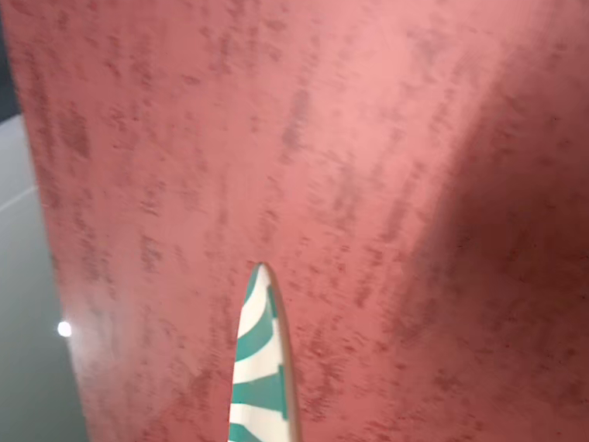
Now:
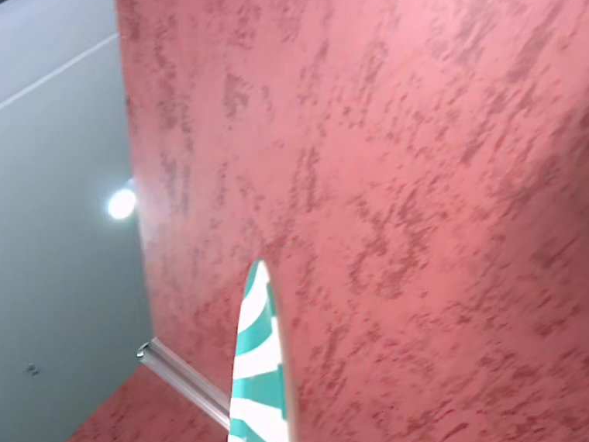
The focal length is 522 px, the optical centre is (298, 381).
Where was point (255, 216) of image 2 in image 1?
[180, 354]
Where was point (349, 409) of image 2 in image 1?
out of view
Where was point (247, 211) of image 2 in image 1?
[173, 349]
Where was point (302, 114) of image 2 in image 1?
[212, 267]
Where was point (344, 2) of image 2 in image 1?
[235, 180]
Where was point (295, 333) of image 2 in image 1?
out of view
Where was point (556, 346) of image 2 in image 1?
out of view
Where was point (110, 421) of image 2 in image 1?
out of view
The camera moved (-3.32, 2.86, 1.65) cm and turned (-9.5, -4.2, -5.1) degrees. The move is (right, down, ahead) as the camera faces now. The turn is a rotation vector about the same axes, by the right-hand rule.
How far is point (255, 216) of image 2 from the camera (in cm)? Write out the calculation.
Same point in image 1: (180, 354)
Lens distortion: small, but non-square pixels can throw off triangulation
Depth by eye ≈ 53.2 cm
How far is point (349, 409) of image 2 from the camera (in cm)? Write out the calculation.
Same point in image 1: out of view, so can't triangulate
Depth by eye ≈ 69.3 cm
